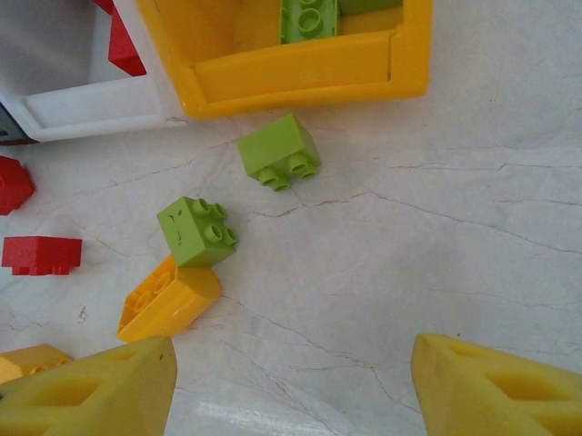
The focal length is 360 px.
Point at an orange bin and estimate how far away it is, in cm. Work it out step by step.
Position in the image: (229, 67)
Endpoints: (161, 59), (428, 59)
Span in pixels = 428 - 161 = 267 px
True span ≈ 11.9 cm
Depth = focal length × true span / span in pixels = 360 × 11.9 / 267 = 16.0 cm
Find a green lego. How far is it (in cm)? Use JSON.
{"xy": [198, 238], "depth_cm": 17.7}
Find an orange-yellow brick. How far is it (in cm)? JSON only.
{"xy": [173, 297], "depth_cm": 17.7}
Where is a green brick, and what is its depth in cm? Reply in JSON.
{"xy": [307, 20], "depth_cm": 19.2}
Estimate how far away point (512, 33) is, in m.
0.168
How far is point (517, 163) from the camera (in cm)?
16.1
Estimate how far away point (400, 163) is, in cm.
17.9
